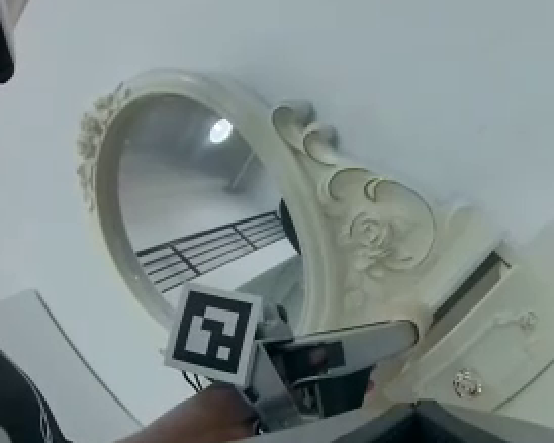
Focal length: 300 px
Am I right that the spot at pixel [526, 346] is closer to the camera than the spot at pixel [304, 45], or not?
yes
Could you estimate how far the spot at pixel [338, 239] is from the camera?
Estimated at 45.5 centimetres.
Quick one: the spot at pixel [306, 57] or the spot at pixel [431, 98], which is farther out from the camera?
The spot at pixel [306, 57] is the farther one.
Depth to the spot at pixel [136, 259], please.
Its depth is about 78.2 centimetres.
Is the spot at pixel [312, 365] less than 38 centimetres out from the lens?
yes
